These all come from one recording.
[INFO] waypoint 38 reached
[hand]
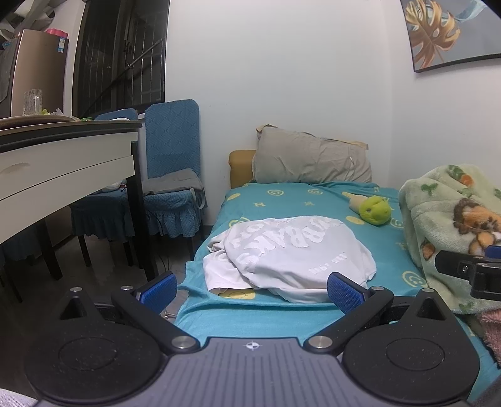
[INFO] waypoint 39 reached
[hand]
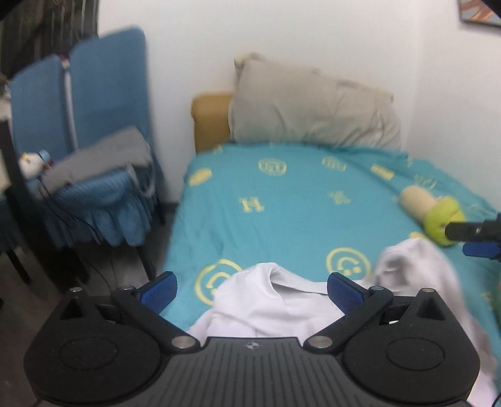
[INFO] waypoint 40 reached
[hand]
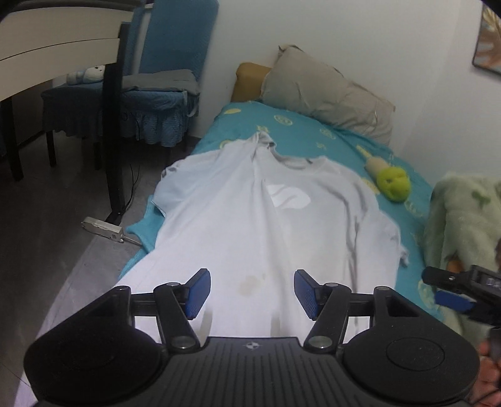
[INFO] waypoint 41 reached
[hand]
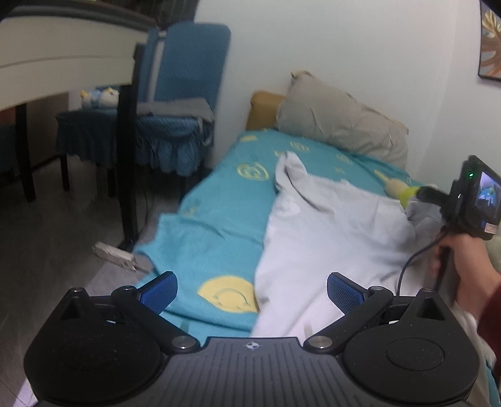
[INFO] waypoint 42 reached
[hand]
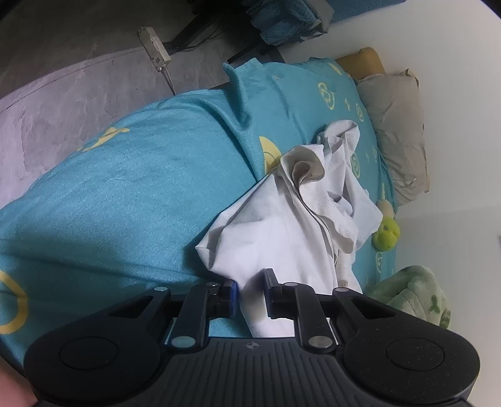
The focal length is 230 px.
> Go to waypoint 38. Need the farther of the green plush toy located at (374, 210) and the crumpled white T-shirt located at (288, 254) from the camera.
The green plush toy.
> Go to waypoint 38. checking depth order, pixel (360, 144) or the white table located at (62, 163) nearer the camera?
The white table located at (62, 163).
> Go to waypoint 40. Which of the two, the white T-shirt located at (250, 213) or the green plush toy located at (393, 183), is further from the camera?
The green plush toy.
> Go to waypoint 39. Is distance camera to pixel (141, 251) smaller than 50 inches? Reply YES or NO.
YES.
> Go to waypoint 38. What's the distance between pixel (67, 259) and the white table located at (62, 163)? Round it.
48 inches.
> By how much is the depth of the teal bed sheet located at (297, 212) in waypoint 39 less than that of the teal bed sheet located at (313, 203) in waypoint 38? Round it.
21 inches.
